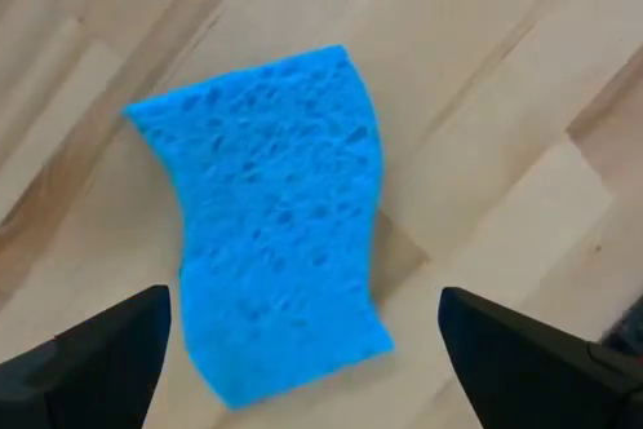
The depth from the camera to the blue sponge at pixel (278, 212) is 13.1 cm.
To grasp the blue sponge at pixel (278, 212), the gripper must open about 6.5 cm.
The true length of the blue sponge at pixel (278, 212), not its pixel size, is 10.7 cm.
